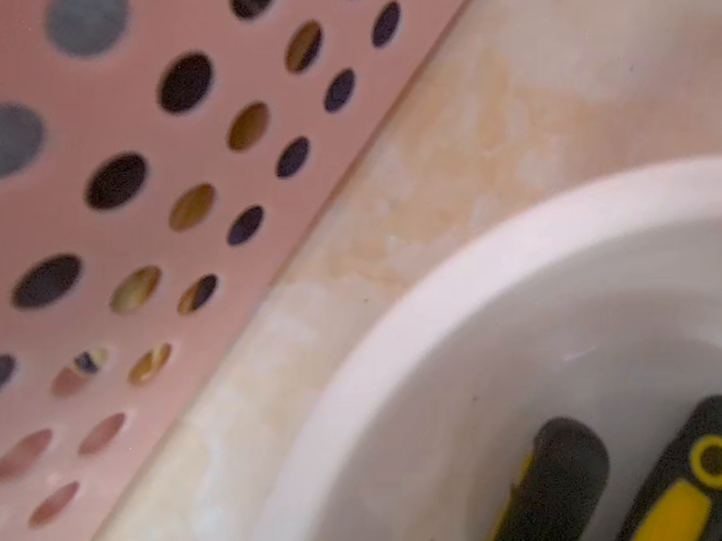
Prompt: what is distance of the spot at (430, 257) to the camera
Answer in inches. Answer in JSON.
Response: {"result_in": 4.5}

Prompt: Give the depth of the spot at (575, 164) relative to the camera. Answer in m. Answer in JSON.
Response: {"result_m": 0.106}

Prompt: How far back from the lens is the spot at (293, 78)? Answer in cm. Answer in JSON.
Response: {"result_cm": 8.9}

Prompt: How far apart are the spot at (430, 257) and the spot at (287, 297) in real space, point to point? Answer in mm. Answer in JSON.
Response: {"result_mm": 34}

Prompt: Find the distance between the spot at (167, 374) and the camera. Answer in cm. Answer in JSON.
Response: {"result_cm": 11.3}

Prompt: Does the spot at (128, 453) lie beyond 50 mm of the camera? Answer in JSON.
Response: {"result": true}

